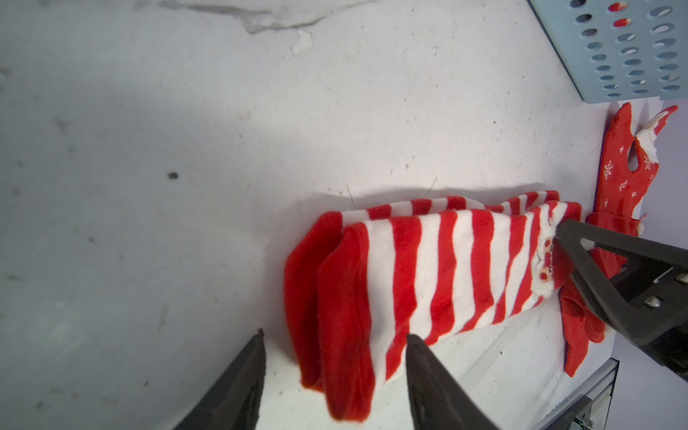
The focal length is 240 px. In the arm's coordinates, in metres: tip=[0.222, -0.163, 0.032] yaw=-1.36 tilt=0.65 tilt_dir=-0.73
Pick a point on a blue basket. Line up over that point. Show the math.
Blue basket: at (620, 43)
Spot straight below the gripper: (339, 348)
Error right in the image ≈ 0.218 m
Error up in the image ≈ 0.152 m
Image right, in the arm's axes = (cos(yaw), sin(yaw)) = (cos(-1.36), sin(-1.36)) = (0.209, -0.978)
Image up, in the arm's axes = (-sin(yaw), cos(yaw)) = (0.978, 0.209)
Move = error right × image right + error up × image up = 0.218 × (0.209, -0.978) + 0.152 × (0.978, 0.209) = (0.194, -0.181) m
Goal = tip + move = (0.222, -0.163) + (0.194, -0.181) = (0.416, -0.344) m
Length of the move = √(0.194² + (-0.181)²) = 0.265 m
Already lined up (within 0.02 m)? 0.265 ≥ 0.02, so no
